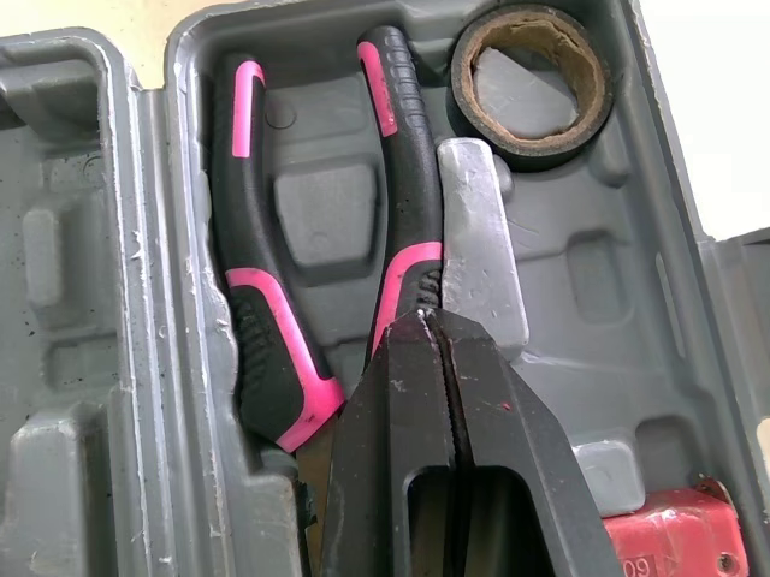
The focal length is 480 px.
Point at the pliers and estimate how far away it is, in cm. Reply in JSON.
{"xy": [259, 299], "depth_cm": 10.9}
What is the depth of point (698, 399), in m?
0.107
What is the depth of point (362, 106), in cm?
12.9
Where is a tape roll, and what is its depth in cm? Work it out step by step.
Position in the image: (533, 75)
Opposite edges: (451, 87), (610, 87)
Apparent size = 610 − 451 = 159 px
True size ≈ 4.1 cm
Depth = focal length × true size ÷ apparent size = 480 × 4.1 ÷ 159 = 12.4 cm
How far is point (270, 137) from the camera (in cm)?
12.8
